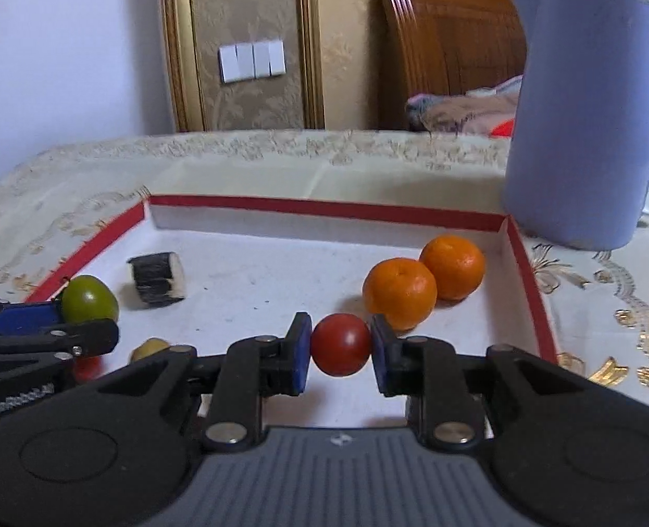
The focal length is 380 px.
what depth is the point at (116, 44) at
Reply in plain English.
The range from the camera to the point at (116, 44) is 0.771 m.
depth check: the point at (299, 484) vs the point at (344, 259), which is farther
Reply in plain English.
Of the point at (299, 484) and the point at (344, 259), the more distant from the viewpoint is the point at (344, 259).
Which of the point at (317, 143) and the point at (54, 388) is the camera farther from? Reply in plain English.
Between the point at (317, 143) and the point at (54, 388), the one lying at greater depth is the point at (317, 143).
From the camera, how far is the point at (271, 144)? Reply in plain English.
From the look of it, the point at (271, 144) is 0.550 m from the camera.
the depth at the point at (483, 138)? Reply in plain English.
The point at (483, 138) lies at roughly 0.537 m from the camera.
